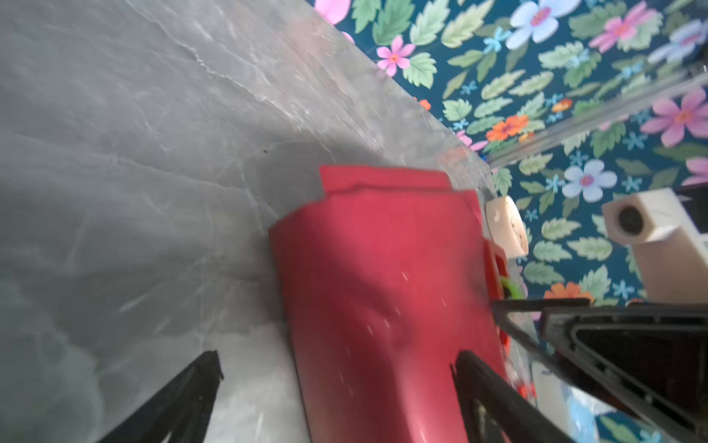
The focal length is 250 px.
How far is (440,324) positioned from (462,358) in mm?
41

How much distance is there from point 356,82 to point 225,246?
247 millimetres

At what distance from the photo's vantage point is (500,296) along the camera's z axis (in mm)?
246

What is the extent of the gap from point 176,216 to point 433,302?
0.470 feet

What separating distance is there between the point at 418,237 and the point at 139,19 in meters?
0.202

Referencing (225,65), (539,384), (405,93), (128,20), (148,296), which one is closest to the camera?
(148,296)

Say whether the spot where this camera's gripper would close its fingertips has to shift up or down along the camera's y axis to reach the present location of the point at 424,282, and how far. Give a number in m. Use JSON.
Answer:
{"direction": "up", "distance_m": 0.022}

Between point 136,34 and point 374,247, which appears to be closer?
point 374,247

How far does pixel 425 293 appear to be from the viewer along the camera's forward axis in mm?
129

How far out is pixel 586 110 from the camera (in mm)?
565

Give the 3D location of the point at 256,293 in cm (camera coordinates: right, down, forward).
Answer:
(-5.0, 4.0, 15.0)

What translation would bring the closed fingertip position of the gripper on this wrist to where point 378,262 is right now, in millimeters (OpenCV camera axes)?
(18, -34, 21)

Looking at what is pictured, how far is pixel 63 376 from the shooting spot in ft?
0.303

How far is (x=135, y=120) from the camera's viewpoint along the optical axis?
130 mm

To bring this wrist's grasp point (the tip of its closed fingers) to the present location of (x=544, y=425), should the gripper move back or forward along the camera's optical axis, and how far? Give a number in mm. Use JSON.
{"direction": "back", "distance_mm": 33}

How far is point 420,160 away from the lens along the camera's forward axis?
0.368m

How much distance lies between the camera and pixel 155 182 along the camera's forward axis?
0.423ft

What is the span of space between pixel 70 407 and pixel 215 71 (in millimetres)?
181

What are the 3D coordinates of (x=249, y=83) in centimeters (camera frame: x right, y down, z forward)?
(-6.9, -9.9, 18.8)

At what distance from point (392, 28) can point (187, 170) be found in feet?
1.139

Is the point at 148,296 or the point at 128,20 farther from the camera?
the point at 128,20

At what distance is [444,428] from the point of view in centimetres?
11.0

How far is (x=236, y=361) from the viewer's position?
133 millimetres

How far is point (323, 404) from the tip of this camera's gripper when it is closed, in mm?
53

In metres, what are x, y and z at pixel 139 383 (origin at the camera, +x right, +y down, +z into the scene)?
(-0.086, 0.064, 0.106)

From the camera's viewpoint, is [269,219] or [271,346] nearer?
[271,346]

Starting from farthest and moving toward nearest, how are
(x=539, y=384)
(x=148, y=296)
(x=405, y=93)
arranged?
(x=539, y=384) → (x=405, y=93) → (x=148, y=296)
